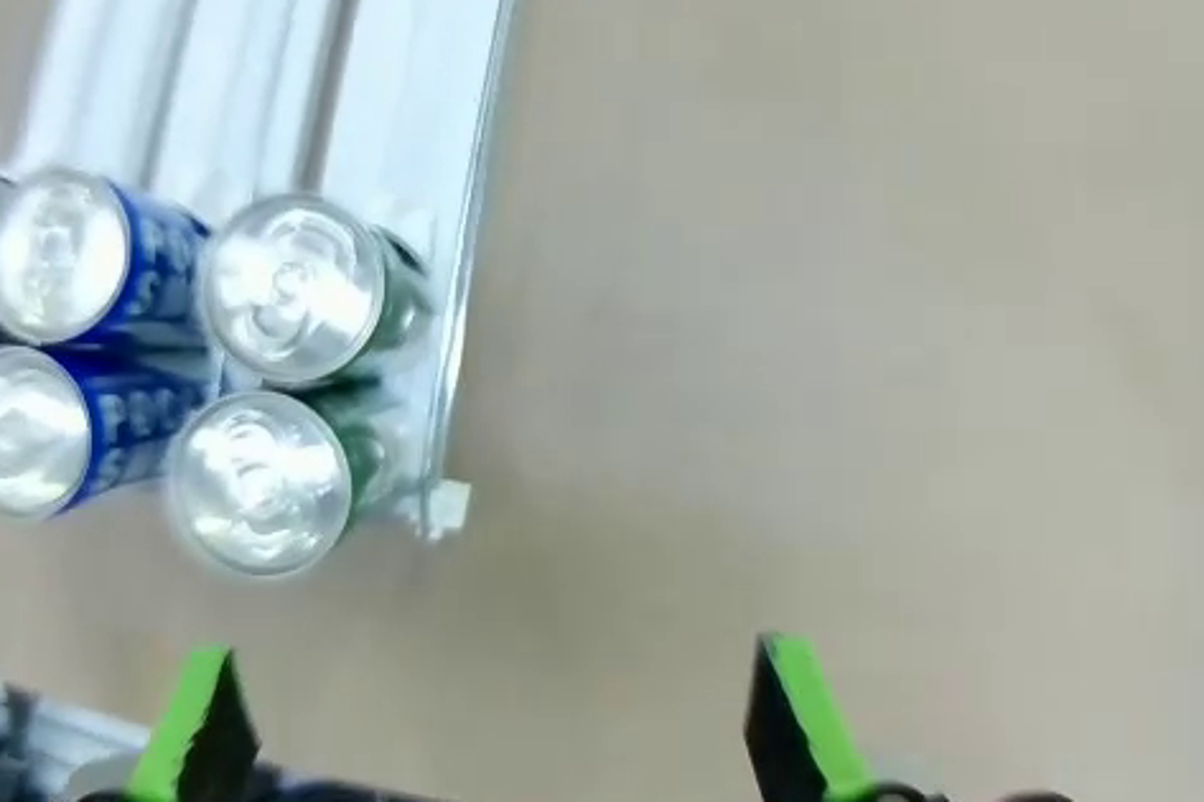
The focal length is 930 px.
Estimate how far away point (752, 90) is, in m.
0.376
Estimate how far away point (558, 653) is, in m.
0.381
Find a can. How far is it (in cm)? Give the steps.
Position in the image: (316, 296)
Endpoints: (253, 369), (365, 224)
Span in pixels = sqrt((365 - 253)^2 + (369 - 224)^2) = 183 px
Physical span ≈ 4.8 cm
Distance = focal length * physical span / span in pixels = 930 * 4.8 / 183 = 24.4 cm
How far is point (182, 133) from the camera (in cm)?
37.6
